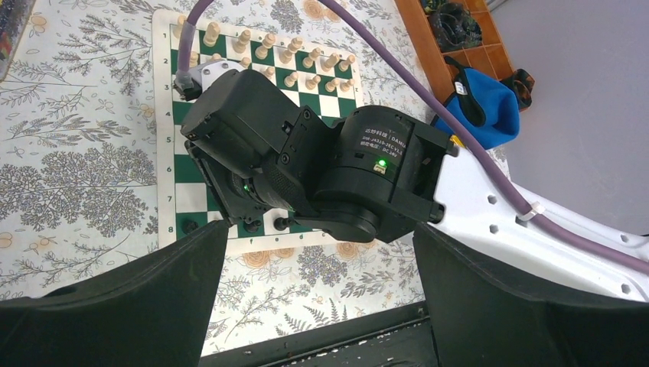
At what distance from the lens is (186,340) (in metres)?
0.11

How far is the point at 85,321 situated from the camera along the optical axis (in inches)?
2.40

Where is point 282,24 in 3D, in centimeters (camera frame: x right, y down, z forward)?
(-7.2, -26.6, 53.4)

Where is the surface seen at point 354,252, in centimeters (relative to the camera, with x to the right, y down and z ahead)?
(4.5, 10.3, 51.8)

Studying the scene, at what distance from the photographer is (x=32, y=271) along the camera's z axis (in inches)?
12.69

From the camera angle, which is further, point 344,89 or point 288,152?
point 344,89

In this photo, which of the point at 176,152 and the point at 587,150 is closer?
the point at 176,152

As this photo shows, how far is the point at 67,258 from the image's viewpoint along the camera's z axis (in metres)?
0.34

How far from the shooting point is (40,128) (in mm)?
348

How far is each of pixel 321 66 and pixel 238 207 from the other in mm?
330

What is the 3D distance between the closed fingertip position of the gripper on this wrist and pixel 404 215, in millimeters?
60

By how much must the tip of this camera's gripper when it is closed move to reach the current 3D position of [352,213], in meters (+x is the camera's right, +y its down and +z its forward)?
(0.018, -0.003, 0.044)

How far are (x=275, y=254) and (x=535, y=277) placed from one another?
1.290ft

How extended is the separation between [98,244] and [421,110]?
22.97 inches

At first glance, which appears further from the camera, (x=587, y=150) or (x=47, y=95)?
(x=587, y=150)

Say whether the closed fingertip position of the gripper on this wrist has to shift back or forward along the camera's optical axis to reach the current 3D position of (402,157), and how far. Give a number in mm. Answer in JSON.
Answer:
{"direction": "forward", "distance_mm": 52}

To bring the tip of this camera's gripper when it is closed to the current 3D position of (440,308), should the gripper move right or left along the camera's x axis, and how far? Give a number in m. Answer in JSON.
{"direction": "right", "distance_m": 0.043}

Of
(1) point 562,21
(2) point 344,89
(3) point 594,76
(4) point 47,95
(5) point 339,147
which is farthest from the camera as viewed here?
(1) point 562,21

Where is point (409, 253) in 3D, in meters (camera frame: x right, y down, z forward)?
(0.145, 0.116, 0.574)

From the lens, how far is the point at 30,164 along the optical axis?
33.8 cm

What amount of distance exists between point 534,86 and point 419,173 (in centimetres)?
78.6

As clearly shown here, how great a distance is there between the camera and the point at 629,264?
20.8cm

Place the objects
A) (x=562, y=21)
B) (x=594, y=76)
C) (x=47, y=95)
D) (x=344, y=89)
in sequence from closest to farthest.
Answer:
1. (x=47, y=95)
2. (x=344, y=89)
3. (x=594, y=76)
4. (x=562, y=21)

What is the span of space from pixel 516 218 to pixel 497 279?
146 mm

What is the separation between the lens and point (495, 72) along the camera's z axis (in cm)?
80.2

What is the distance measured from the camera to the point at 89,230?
352 mm

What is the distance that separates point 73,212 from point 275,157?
280 millimetres
